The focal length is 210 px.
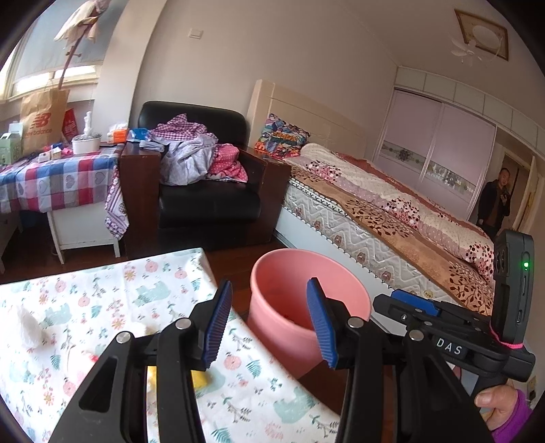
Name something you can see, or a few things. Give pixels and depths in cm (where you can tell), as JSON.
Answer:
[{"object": "person", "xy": [494, 201]}, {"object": "floral cloth", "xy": [102, 290], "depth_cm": 24.6}, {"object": "crumpled white tissue", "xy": [29, 327]}, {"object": "pink bin", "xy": [283, 276], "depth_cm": 45.7}]

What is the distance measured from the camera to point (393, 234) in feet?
2.644

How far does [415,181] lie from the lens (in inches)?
96.17

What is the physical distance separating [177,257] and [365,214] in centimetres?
85.6

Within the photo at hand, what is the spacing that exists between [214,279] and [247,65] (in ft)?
5.646

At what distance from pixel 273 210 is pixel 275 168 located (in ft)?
0.887

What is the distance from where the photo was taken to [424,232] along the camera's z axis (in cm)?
89.7

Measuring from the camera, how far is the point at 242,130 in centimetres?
145.6

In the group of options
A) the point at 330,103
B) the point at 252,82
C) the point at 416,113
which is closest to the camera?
the point at 252,82

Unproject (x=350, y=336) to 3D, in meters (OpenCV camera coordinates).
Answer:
(0.032, 0.042, 0.073)

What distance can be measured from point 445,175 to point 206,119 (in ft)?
9.663

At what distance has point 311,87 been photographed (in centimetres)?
169.6

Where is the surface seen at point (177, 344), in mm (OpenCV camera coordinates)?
(-34, 41, 63)

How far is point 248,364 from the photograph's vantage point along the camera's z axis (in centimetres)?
23.3

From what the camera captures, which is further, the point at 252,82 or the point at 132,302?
the point at 252,82

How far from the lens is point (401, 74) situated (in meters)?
2.152

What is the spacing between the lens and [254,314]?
0.334m

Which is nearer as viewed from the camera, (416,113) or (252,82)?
(252,82)
